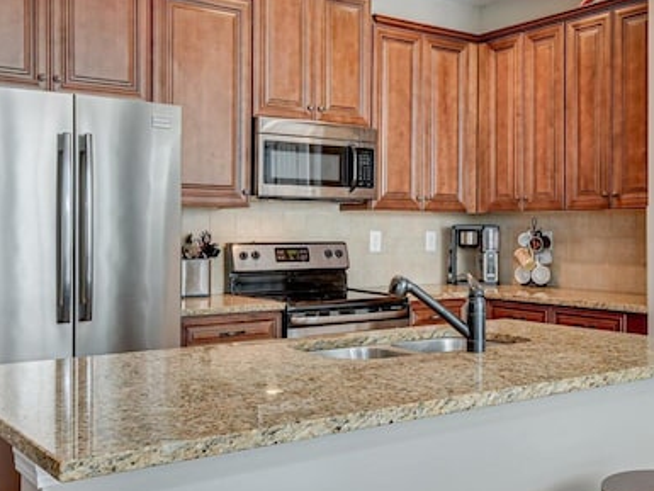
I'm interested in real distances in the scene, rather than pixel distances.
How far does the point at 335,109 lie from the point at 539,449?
259 cm

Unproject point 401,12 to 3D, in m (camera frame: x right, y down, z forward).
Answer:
(0.47, -1.45, 4.90)

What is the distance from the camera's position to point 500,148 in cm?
464

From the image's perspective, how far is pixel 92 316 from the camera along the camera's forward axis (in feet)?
10.2

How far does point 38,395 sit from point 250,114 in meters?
2.52

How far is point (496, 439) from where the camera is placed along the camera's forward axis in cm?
190

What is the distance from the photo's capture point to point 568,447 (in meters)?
2.06

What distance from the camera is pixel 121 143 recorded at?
317 cm

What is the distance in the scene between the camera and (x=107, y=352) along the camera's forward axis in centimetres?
316

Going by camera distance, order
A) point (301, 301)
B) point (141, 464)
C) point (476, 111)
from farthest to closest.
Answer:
point (476, 111)
point (301, 301)
point (141, 464)

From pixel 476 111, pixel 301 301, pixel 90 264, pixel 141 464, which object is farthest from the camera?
pixel 476 111

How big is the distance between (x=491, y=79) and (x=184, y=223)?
203 cm

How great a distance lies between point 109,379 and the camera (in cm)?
177

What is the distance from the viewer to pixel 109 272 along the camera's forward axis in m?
3.14

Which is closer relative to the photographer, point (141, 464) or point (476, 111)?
point (141, 464)

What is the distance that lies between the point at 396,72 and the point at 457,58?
46 cm

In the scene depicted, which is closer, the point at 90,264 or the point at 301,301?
the point at 90,264

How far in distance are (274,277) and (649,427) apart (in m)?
2.43

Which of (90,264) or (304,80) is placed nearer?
(90,264)

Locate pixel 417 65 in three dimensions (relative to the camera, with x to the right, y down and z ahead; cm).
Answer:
(52, -104, 455)

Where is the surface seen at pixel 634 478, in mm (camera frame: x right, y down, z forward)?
(738, 558, 1887)

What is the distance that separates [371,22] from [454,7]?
3.41 ft

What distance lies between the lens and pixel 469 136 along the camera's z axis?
4750mm
